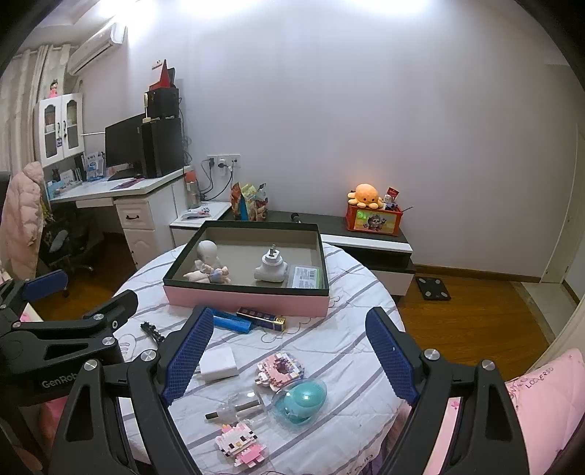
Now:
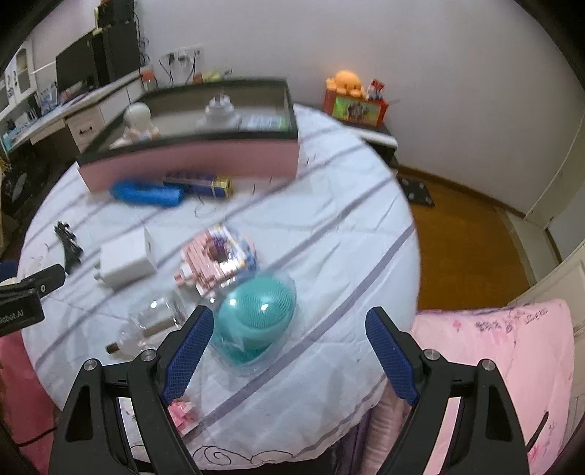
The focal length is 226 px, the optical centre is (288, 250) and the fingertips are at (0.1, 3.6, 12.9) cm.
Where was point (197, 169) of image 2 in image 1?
[261, 309]
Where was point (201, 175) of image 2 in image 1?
[265, 315]
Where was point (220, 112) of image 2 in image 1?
[273, 262]
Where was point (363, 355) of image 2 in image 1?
[364, 423]
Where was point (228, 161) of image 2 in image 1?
[282, 306]
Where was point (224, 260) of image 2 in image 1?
[286, 372]
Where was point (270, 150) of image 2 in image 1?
[310, 300]
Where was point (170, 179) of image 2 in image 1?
[242, 314]
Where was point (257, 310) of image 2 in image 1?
[305, 397]
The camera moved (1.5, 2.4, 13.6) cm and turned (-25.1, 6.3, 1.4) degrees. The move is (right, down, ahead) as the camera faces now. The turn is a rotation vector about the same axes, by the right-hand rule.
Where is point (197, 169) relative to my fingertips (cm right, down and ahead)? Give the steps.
In image 1: (261, 309)
Lens distortion: too large to triangulate
Depth by eye ≈ 21.5 cm
Right of the camera ≈ -9.6 cm
Down from the camera ≈ -8.6 cm
From the fingertips = (right, down, depth) − fingertips = (-9.6, -8.6, 21.5) − (0.1, 3.6, 12.9) = (-9.7, -12.2, 8.6) cm
Between the fingers? no
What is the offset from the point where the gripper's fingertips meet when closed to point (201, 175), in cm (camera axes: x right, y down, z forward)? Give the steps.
In image 1: (265, 315)
Lens distortion: too large to triangulate
Depth by eye ≈ 20.8 cm
Right of the camera ≈ -8.7 cm
Down from the camera ≈ -7.6 cm
From the fingertips = (right, down, depth) − fingertips = (-8.7, -7.6, 20.8) − (0.1, 3.6, 12.9) = (-8.8, -11.2, 7.9) cm
Between the fingers? no
